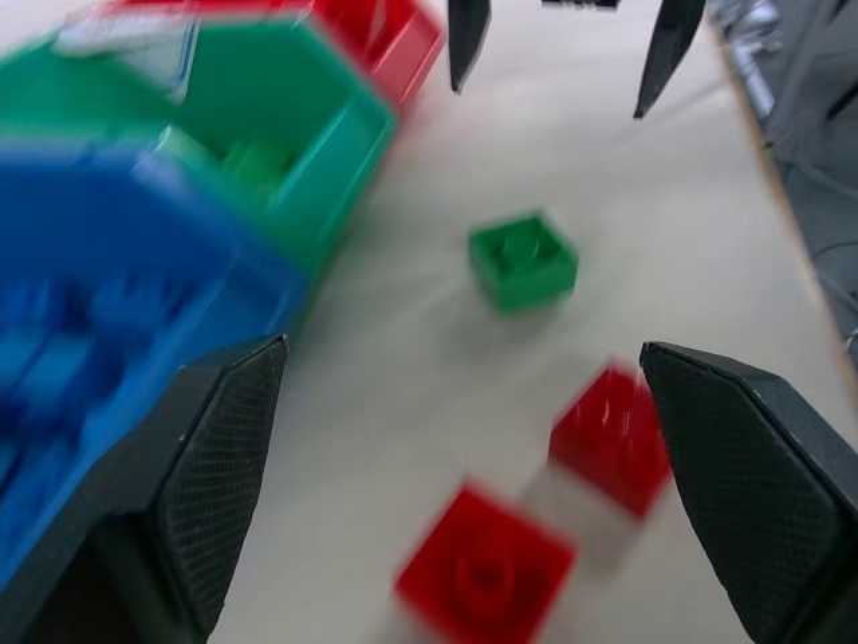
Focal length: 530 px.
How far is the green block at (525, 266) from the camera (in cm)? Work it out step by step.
True size ≈ 3.6 cm
Opposite edges: (512, 219), (538, 308)
Size in the image = √((538 − 512)² + (308 − 219)²) = 93 px
Distance from the camera = focal length × true size ÷ size in the image = 530 × 3.6 ÷ 93 = 20.5 cm
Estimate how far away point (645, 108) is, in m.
0.222
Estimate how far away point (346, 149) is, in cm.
22.9
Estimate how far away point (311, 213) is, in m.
0.202
